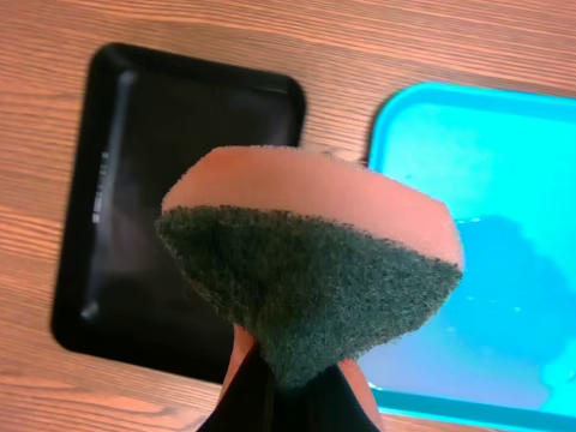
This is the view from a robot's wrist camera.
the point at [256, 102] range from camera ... 35.4 centimetres
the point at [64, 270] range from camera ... 34.5 centimetres
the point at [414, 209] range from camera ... 6.8 centimetres
